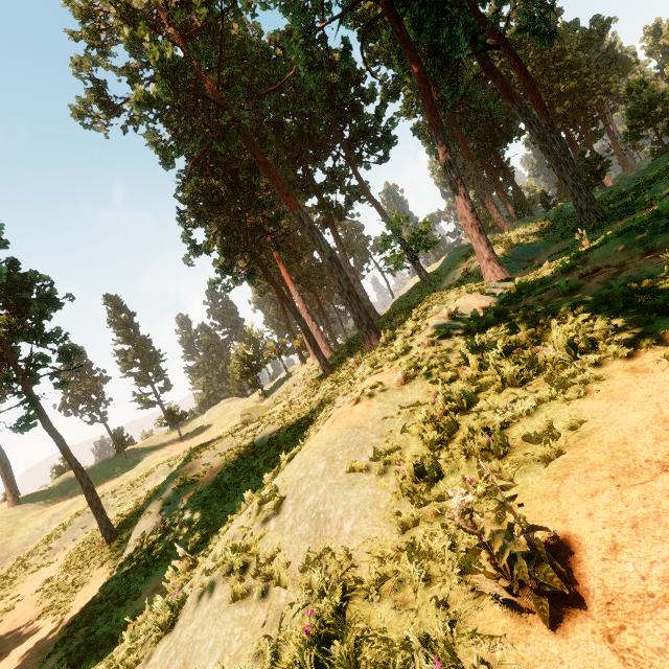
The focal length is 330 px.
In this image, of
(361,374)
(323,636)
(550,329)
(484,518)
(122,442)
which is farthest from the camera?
(122,442)

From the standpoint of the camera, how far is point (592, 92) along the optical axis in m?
46.8

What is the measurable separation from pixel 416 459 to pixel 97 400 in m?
71.4

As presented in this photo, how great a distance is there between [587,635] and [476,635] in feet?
2.02

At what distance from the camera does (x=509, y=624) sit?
6.61 ft

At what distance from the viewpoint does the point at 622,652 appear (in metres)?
1.58

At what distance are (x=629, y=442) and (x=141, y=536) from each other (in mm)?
21033

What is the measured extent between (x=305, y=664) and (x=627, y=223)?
19.2 meters

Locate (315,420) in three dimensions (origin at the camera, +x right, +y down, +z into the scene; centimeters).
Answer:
(-90, 400, 1551)

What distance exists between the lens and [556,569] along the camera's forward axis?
6.47 feet

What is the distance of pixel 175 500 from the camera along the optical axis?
17.6 m

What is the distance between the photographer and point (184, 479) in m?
19.0

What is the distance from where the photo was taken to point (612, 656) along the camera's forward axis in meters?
1.59

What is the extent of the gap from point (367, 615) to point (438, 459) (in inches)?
69.5

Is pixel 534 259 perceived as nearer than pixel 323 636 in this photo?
No

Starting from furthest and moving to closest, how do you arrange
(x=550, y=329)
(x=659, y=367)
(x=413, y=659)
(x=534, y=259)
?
1. (x=534, y=259)
2. (x=550, y=329)
3. (x=659, y=367)
4. (x=413, y=659)

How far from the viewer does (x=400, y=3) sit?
67.3 feet

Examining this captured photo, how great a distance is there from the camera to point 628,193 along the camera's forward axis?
76.9 ft

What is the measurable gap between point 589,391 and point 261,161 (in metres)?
22.9

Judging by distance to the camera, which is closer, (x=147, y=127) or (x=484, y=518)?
(x=484, y=518)

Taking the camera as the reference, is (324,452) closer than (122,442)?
Yes

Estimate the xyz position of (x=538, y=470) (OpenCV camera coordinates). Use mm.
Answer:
(1881, 1255, 3078)

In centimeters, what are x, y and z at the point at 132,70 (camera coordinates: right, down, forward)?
(-1396, -1821, 2308)
